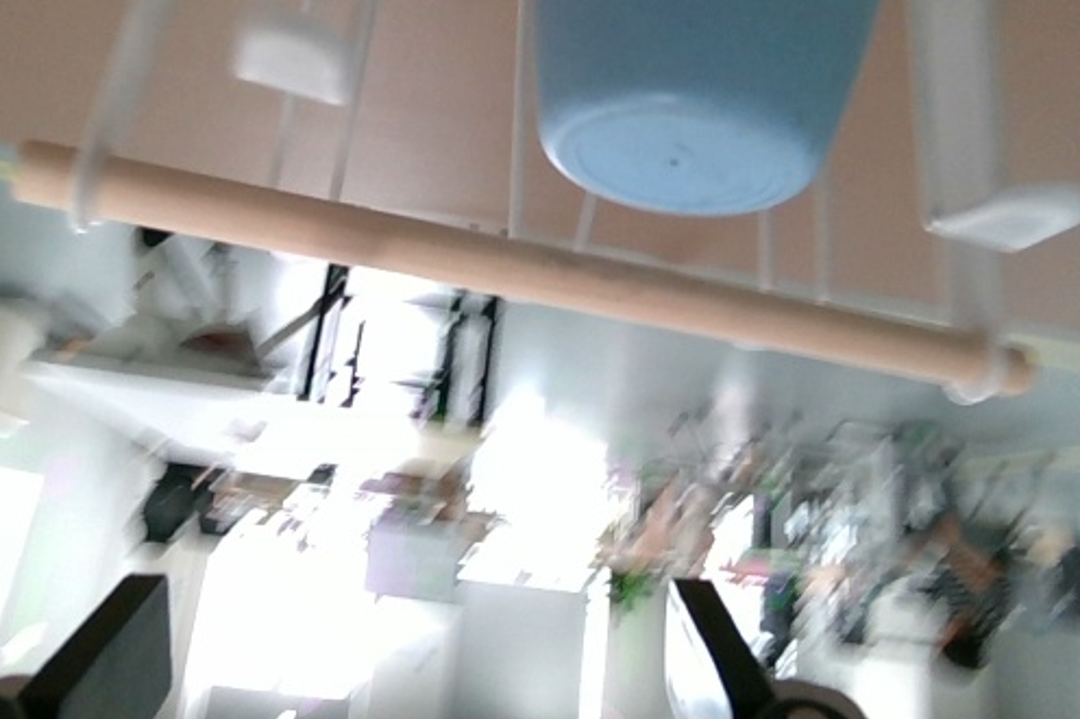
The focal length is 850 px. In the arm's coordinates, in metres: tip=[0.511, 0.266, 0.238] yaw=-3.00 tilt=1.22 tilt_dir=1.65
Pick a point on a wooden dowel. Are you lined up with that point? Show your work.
Wooden dowel: at (514, 264)
Spot straight below the gripper: above the picture
Offset right in the picture: about 0.010 m
Offset up in the picture: about -0.007 m
Picture right, in the arm's axes = (cos(yaw), sin(yaw)) = (cos(-3.00), sin(-3.00)) = (-0.990, -0.141)
Picture up, in the arm's axes = (-sin(yaw), cos(yaw)) = (0.141, -0.990)
Move = offset right * picture right + offset up * picture up = 0.010 * (-0.990, -0.141) + (-0.007) * (0.141, -0.990) = (-0.011, 0.006) m
New position = tip + move = (0.511, 0.266) + (-0.011, 0.006) = (0.500, 0.272) m
Length of the move = sqrt((-0.011)^2 + 0.006^2) = 0.013 m
Lined up (within 0.02 m)? 0.013 < 0.02, so yes
